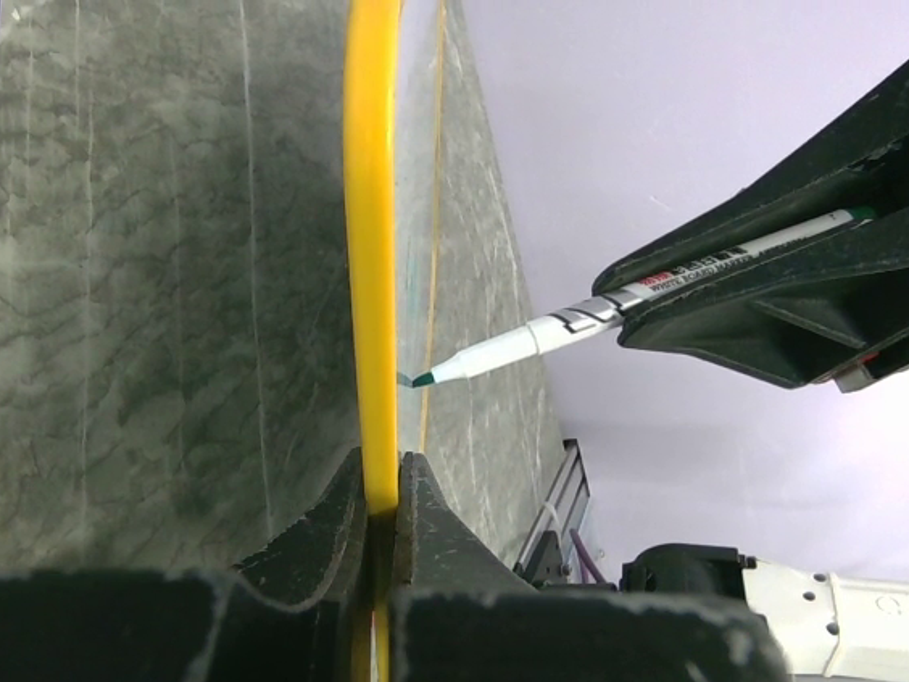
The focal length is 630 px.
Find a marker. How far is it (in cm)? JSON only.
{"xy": [593, 315], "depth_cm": 17.1}
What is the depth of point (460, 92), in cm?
55.5
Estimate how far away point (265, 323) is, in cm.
25.7
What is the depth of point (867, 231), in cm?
15.7
